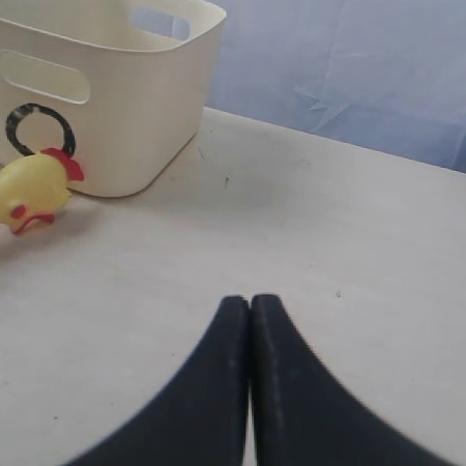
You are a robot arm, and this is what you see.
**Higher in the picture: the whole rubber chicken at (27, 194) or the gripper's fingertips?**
the whole rubber chicken at (27, 194)

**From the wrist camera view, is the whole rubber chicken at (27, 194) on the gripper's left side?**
yes

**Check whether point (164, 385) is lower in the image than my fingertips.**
yes

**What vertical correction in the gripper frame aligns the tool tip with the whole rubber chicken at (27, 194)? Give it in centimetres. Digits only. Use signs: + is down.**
5.9

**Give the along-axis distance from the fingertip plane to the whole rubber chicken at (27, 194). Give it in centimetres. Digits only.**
25.7

